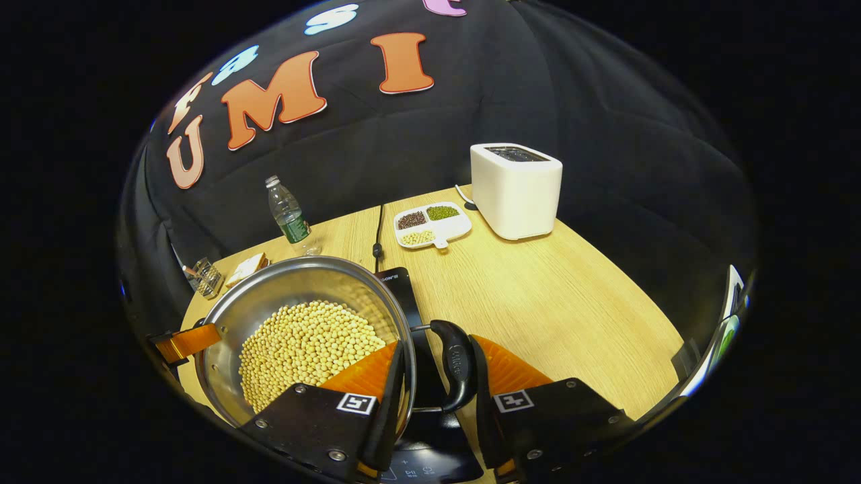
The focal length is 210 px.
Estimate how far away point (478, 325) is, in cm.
24.6
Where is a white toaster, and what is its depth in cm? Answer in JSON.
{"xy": [515, 172], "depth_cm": 26.5}
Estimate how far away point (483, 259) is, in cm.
34.1
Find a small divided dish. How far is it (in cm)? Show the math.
Pixel: (449, 227)
Opposite edges: (395, 235), (469, 219)
Apparent span = √((469 - 395)² + (235 - 219)²) = 76 px
Physical span ≈ 15.4 cm
Depth = focal length · physical span / apparent span = 210 · 15.4 / 76 = 42.6 cm
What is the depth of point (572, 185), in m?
0.67
